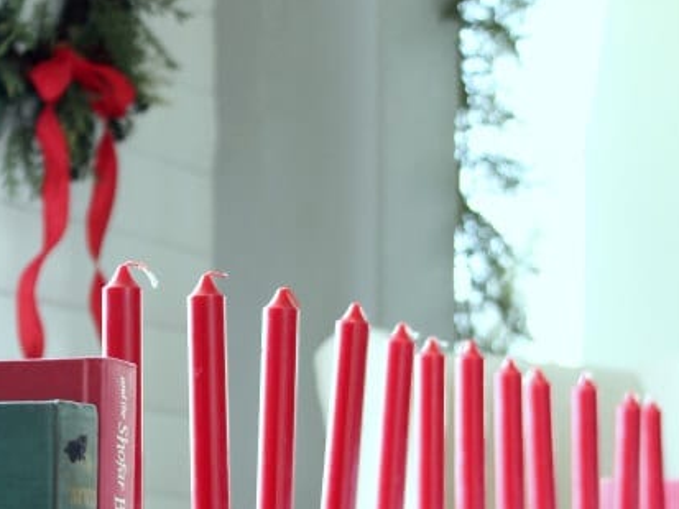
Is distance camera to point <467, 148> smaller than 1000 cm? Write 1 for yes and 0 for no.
1
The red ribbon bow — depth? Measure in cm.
385 cm.
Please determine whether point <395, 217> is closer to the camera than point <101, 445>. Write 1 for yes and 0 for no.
0
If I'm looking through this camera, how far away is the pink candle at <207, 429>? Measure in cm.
138 cm.
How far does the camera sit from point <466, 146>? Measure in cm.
471 cm.
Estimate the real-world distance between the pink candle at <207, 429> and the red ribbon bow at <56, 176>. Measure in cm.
251 cm.
